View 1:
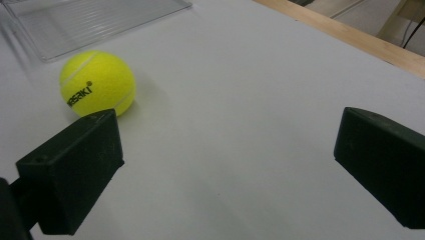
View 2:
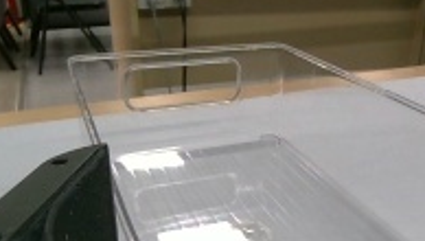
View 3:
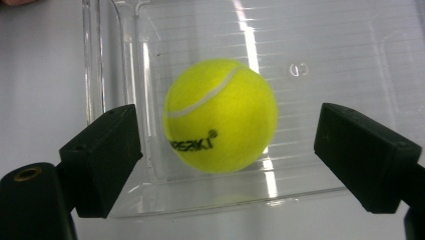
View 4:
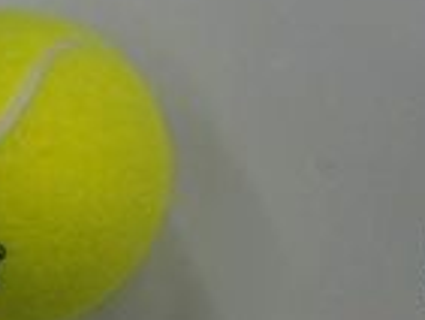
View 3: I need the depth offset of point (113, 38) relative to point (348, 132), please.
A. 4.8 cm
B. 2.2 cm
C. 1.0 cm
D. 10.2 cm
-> D. 10.2 cm
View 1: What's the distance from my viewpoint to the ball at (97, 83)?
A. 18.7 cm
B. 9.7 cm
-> A. 18.7 cm
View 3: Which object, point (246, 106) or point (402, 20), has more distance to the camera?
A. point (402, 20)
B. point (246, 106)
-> A. point (402, 20)
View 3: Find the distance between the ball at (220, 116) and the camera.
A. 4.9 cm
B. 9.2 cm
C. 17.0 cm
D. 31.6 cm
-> B. 9.2 cm
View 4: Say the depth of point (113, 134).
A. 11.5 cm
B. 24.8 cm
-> A. 11.5 cm
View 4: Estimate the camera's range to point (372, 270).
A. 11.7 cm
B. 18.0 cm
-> B. 18.0 cm
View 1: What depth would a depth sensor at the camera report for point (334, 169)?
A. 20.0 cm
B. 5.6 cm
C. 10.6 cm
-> A. 20.0 cm
